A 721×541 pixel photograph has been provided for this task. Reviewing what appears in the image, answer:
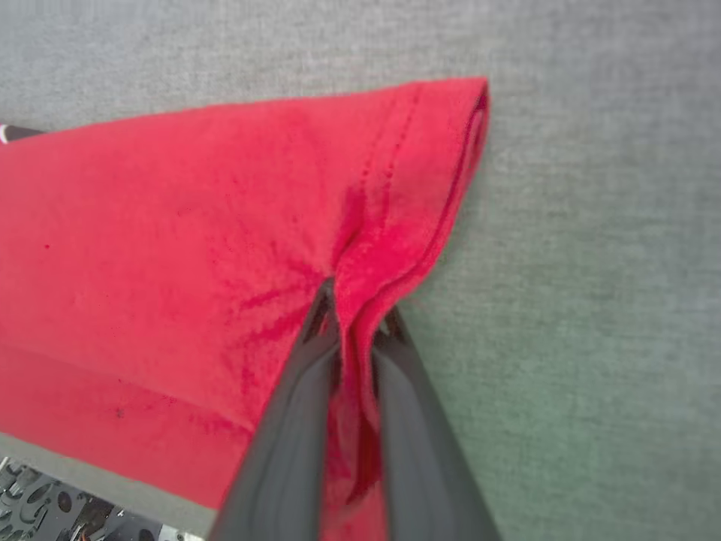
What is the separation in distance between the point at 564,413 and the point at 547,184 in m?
0.058

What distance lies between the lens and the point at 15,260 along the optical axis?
0.127m

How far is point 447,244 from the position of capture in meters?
0.098

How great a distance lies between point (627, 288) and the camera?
8.8 centimetres

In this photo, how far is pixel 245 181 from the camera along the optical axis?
0.329 feet

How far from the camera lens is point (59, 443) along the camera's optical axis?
0.476 ft

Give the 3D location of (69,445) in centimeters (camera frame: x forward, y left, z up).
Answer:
(14.3, 11.9, -7.2)

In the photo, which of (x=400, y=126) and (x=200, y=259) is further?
(x=200, y=259)

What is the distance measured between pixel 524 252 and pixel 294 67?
84mm

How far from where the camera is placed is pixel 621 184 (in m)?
0.087

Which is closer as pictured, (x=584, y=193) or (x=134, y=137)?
(x=584, y=193)

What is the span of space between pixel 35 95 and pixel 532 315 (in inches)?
7.78

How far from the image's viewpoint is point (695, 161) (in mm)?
83

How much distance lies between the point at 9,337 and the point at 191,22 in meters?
0.143

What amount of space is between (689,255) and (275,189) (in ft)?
0.335

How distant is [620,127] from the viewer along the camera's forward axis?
86 millimetres

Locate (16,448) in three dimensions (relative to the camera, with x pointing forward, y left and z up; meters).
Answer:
(0.167, 0.168, -0.087)

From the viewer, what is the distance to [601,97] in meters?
0.087

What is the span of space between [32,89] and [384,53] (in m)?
0.145

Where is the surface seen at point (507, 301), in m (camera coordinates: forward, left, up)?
(0.095, -0.038, -0.008)
